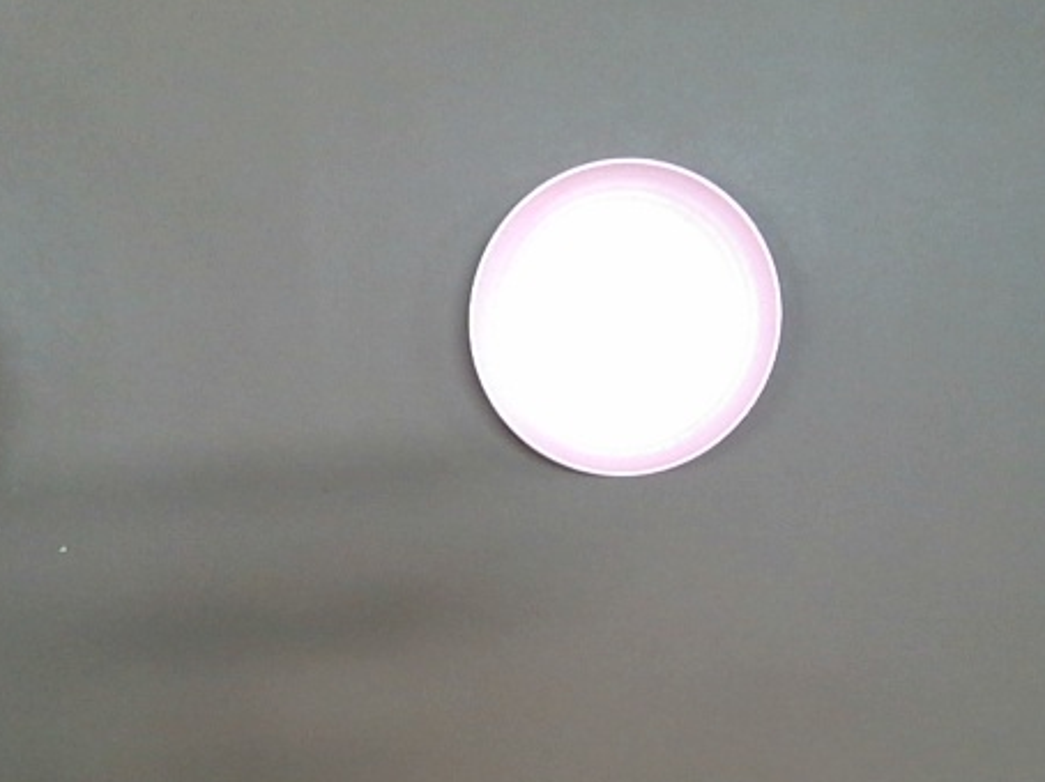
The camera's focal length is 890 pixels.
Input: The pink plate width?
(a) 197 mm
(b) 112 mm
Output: a
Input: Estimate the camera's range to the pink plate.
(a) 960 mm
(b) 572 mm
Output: b
